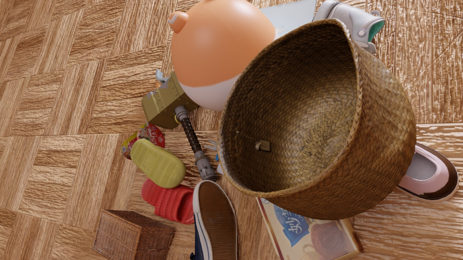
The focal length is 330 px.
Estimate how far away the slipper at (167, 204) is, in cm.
90.3
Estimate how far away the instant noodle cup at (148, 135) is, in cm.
101.3
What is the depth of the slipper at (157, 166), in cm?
90.6
